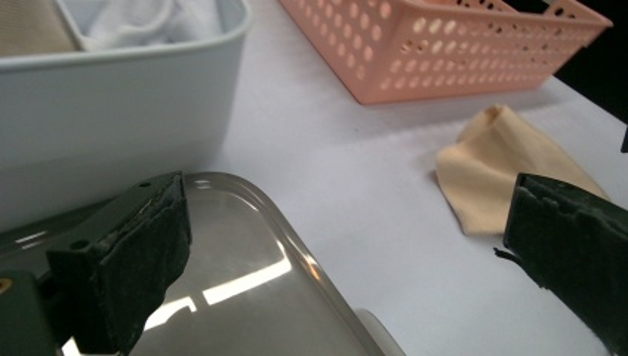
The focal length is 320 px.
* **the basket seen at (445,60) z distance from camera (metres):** 0.25
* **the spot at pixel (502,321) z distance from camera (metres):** 0.17
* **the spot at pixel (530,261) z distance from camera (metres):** 0.08
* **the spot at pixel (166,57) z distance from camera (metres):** 0.10
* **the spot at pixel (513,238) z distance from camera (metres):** 0.08
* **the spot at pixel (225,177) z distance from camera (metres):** 0.17
